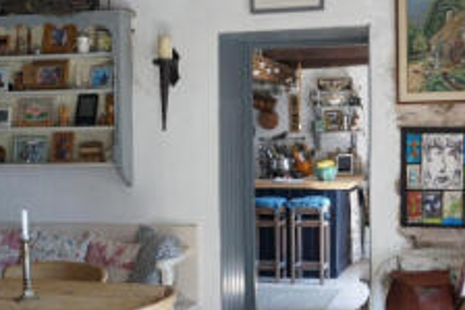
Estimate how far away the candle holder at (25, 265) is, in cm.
299.0
